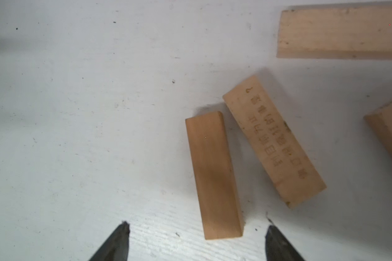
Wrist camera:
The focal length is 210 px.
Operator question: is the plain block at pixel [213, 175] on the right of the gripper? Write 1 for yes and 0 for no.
1

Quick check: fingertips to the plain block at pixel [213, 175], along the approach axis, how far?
0.04 m

